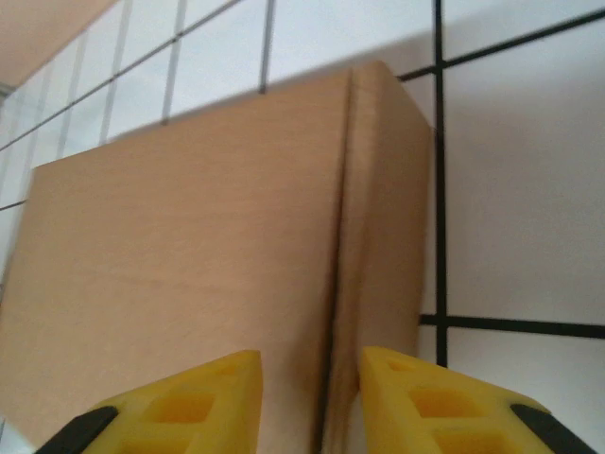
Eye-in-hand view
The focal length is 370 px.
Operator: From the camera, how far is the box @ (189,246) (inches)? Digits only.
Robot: 6
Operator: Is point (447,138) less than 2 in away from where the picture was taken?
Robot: No
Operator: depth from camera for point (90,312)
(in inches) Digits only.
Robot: 7
